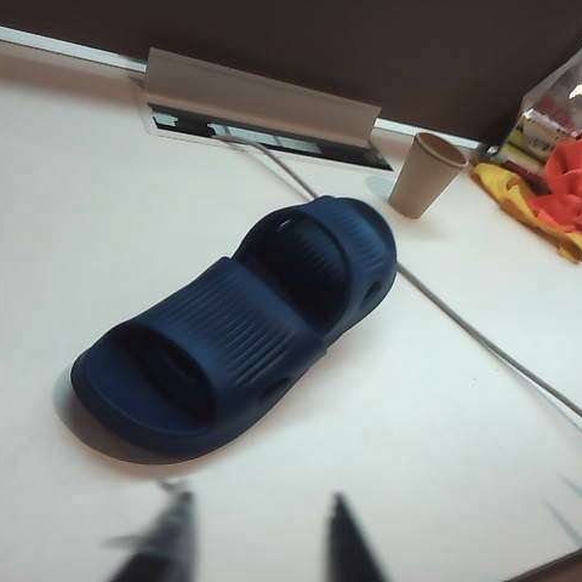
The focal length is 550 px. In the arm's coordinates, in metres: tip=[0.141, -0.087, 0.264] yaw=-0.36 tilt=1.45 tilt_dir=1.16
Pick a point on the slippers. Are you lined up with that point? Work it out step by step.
Slippers: at (238, 321)
Where the gripper would land if it went straight down: below the picture
Offset right in the picture ≈ 0.013 m
Offset up in the picture ≈ 0.245 m
Picture right, in the arm's axes = (cos(yaw), sin(yaw)) = (cos(-0.36), sin(-0.36)) = (0.936, -0.352)
Picture up, in the arm's axes = (-sin(yaw), cos(yaw)) = (0.352, 0.936)
Move = offset right × picture right + offset up × picture up = 0.013 × (0.936, -0.352) + 0.245 × (0.352, 0.936) = (0.098, 0.225) m
Goal = tip + move = (0.141, -0.087) + (0.098, 0.225) = (0.239, 0.138) m
Distance to move = √(0.098² + 0.225²) = 0.245 m
Lined up (within 0.02 m)? 0.245 ≥ 0.02, so no
